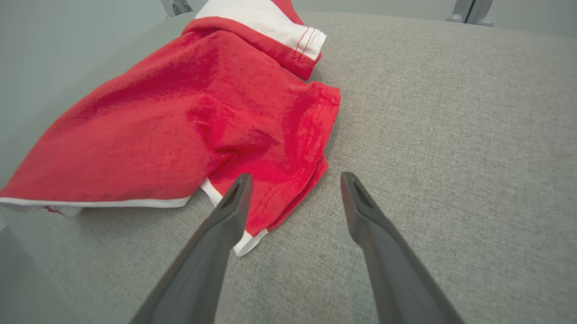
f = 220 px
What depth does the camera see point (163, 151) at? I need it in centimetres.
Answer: About 16 centimetres
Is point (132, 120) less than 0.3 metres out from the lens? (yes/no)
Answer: Yes
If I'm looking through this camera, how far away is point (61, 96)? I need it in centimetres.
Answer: About 35 centimetres
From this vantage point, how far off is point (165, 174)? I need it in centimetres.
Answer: About 16 centimetres
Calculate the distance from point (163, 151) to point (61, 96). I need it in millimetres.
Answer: About 356 millimetres
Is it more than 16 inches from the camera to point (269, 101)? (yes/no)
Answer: No
